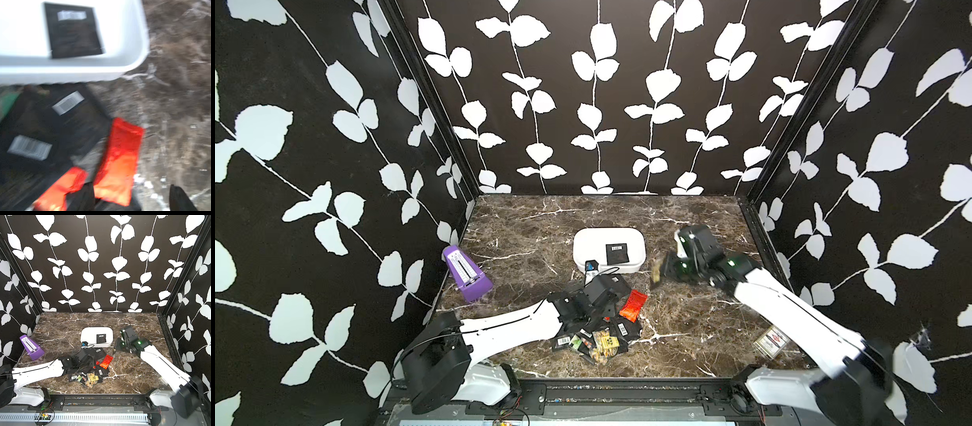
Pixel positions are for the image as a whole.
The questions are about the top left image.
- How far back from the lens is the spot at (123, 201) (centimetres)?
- roughly 20.3 cm
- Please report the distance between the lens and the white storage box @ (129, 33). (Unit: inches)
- roughly 9.1 in
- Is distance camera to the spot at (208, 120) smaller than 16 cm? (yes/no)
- no
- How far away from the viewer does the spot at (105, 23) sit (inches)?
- roughly 10.9 in
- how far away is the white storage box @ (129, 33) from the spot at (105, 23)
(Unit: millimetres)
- roughly 66 mm
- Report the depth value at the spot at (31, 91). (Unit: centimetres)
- roughly 21.8 cm
